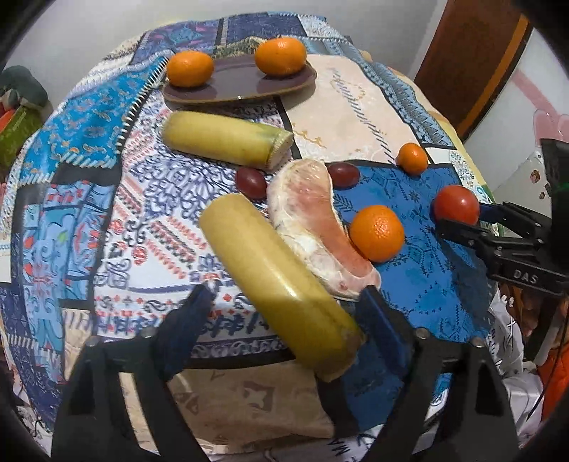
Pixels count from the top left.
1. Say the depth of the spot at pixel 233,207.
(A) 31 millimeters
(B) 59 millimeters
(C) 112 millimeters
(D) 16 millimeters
C
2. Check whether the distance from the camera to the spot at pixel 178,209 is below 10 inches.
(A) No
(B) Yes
B
